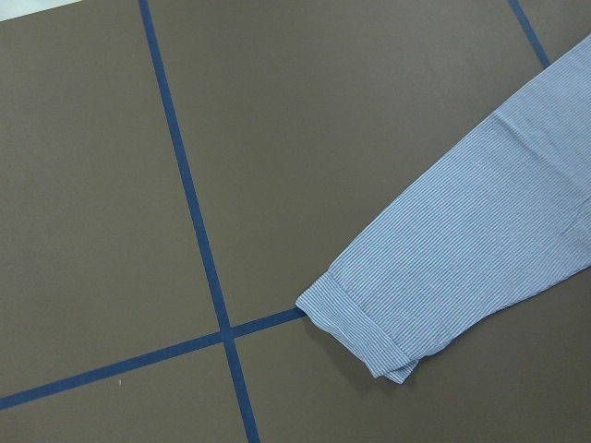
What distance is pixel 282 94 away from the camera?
1.476 ft

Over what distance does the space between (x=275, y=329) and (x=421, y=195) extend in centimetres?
19.0

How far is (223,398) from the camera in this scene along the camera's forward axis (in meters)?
0.374

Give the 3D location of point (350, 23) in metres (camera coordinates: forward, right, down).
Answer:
(0.472, 0.060, -0.221)

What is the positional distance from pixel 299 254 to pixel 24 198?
0.900ft

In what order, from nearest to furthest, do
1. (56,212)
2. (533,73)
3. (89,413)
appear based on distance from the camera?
1. (89,413)
2. (56,212)
3. (533,73)

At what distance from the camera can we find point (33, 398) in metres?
0.373

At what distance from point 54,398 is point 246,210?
0.235m

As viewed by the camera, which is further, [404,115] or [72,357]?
[404,115]

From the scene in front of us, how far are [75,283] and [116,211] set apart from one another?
0.076 m

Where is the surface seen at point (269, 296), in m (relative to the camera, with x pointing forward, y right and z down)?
(0.397, -0.025, 0.067)

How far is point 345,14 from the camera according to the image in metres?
0.476

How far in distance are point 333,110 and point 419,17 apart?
0.492ft

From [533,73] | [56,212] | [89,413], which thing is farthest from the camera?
[533,73]

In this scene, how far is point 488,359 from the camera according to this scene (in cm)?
38.3

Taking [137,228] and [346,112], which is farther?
[346,112]

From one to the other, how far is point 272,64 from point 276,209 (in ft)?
0.531

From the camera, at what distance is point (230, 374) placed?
0.379m

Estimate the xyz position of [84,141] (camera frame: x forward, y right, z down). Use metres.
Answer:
(0.435, -0.214, -0.084)

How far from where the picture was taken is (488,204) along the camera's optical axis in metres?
0.418

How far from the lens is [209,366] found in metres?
0.381

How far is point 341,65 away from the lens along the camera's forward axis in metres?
0.459

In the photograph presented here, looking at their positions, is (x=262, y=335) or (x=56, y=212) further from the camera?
(x=56, y=212)
